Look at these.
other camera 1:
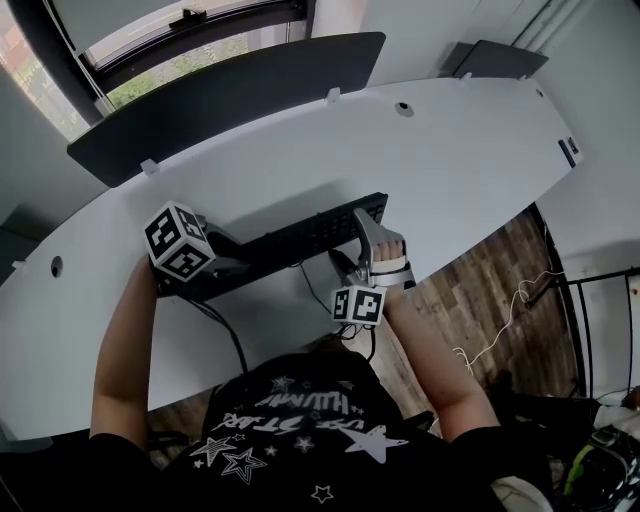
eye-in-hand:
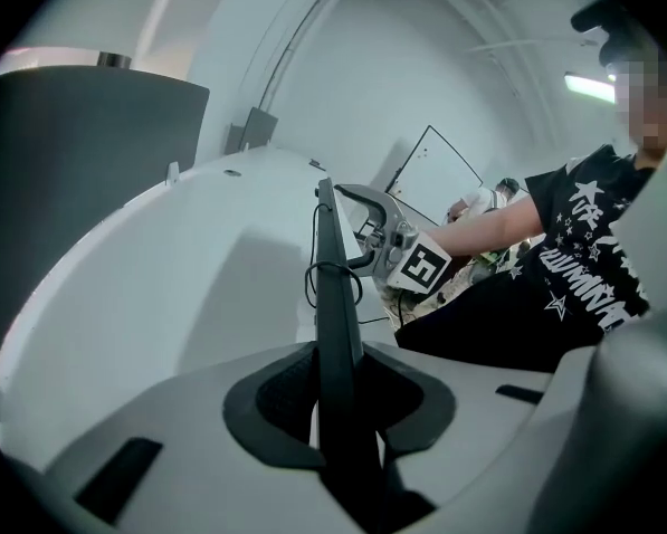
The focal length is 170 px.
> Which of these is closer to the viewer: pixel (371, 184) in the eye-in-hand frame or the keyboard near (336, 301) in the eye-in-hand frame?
The keyboard near (336, 301) in the eye-in-hand frame.
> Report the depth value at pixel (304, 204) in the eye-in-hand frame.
57.6 cm.
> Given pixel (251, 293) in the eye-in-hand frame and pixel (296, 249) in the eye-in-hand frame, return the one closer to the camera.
Pixel (251, 293) in the eye-in-hand frame.
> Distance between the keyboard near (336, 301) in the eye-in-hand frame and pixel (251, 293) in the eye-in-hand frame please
17.7 cm.
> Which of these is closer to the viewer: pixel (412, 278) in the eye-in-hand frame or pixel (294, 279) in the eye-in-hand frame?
Pixel (412, 278) in the eye-in-hand frame.
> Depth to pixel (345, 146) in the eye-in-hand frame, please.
159.4 cm.
